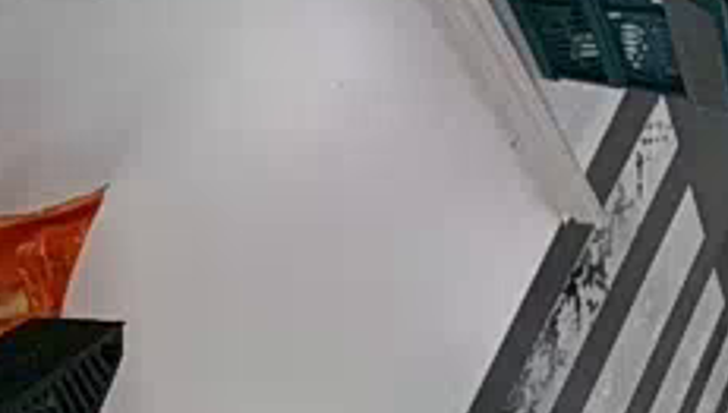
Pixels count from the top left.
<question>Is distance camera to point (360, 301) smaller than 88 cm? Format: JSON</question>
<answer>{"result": true}</answer>
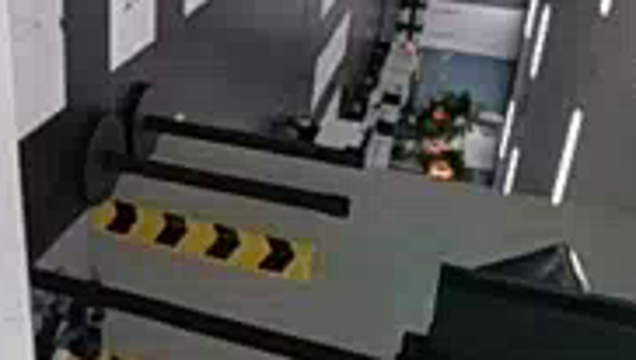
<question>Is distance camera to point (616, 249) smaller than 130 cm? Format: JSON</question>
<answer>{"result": false}</answer>
